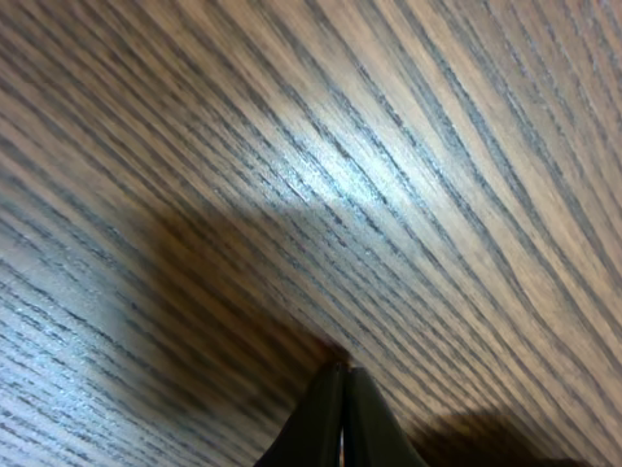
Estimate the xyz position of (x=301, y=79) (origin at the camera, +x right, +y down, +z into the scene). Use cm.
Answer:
(-0.2, -2.8, 7.8)

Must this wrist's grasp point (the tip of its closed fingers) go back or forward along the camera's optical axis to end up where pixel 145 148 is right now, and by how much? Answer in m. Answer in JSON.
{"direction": "back", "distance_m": 0.018}

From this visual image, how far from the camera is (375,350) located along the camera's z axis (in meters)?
0.099

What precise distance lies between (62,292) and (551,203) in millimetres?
106

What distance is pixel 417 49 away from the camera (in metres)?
0.080

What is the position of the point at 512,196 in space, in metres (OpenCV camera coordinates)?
(0.047, -0.009, 0.094)

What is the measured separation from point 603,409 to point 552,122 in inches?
3.66

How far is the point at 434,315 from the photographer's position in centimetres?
9.9

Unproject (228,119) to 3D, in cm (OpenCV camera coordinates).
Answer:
(-1.5, -2.1, 7.8)

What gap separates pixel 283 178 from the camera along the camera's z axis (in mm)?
83

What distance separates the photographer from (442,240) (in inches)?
3.68

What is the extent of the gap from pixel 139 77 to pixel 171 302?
0.137ft

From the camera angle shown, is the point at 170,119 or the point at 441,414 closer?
the point at 170,119

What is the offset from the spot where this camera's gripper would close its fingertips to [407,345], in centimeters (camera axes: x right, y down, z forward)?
(1.6, -0.7, 0.5)

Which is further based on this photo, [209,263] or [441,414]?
[441,414]

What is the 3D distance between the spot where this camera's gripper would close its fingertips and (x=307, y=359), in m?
0.009

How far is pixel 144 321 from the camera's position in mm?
85

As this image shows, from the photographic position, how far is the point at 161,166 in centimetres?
7.8

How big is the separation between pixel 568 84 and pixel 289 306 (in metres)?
0.078

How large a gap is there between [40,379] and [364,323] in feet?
0.215

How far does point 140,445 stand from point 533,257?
0.329 feet

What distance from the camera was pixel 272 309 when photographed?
0.090 metres

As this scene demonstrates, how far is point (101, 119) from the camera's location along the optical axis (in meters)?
0.074

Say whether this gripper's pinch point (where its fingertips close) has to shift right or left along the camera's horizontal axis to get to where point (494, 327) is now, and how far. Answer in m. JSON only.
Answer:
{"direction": "right", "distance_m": 0.040}

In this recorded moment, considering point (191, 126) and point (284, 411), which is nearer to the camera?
point (191, 126)
